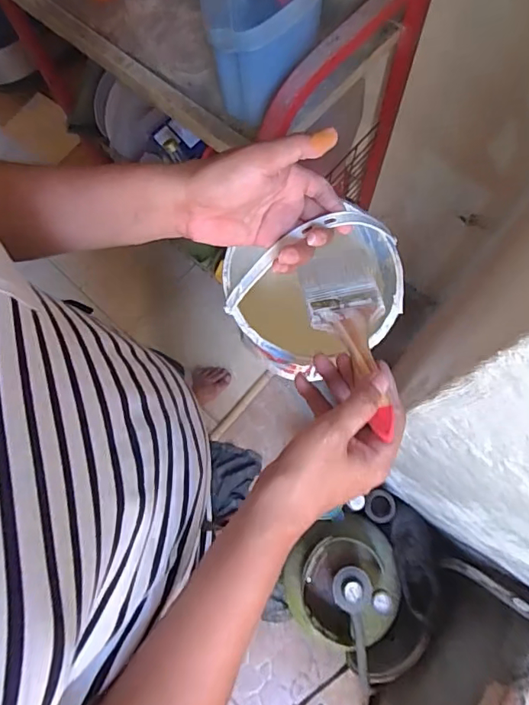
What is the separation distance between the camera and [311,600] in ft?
3.71

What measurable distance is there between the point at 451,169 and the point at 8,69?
3.983 ft

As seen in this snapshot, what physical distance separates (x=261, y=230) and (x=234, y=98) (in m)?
0.30

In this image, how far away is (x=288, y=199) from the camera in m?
0.38

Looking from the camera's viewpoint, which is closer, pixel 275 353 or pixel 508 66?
pixel 275 353

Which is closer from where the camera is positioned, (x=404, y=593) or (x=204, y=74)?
(x=204, y=74)

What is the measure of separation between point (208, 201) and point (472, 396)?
0.825 ft

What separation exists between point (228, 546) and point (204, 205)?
24.3 centimetres

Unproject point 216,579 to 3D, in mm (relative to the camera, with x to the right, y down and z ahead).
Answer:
(-31, 146, 375)

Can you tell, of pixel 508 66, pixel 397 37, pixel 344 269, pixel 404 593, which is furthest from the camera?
pixel 404 593

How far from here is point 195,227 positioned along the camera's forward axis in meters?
0.37

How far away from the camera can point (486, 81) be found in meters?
0.79

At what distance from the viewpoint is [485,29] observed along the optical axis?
71.5 cm

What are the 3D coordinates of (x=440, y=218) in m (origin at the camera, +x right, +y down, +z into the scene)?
(0.397, -0.315, 1.041)

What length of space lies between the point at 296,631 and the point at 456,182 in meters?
1.11

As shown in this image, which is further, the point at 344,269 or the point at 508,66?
the point at 508,66

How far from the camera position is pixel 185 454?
0.43m

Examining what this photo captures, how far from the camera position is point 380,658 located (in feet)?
4.06

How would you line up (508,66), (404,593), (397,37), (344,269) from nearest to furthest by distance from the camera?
(344,269)
(397,37)
(508,66)
(404,593)

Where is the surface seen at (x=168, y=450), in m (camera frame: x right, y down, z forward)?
(-0.072, 0.065, 0.396)

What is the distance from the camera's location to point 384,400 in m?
0.39

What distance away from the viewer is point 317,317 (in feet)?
1.46

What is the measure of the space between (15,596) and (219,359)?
1.30 meters
